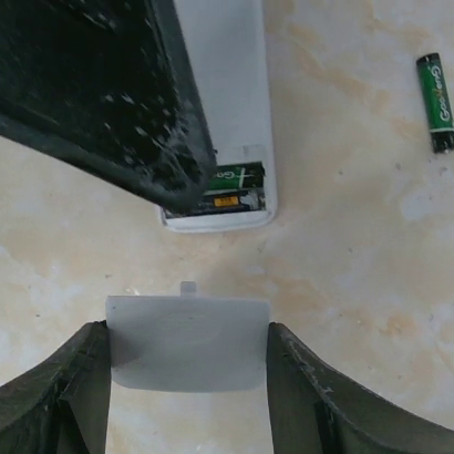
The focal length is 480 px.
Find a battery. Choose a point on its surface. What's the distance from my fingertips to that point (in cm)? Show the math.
Where the fingertips would meet: pixel (188, 335), depth ≈ 14.9 cm
Battery: pixel (444, 141), depth ≈ 20.7 cm
Ahead = object depth − fingertip depth = 20.7 − 14.9 = 5.8 cm
Right of the fingertips ≈ 10.9 cm
Down from the fingertips ≈ -7.6 cm
Total distance = √(ahead² + right² + down²) = √(5.8² + 10.9² + (-7.6)²) = 14.5 cm
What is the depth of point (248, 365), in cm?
14.9
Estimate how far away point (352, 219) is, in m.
0.220
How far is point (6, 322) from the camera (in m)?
0.241
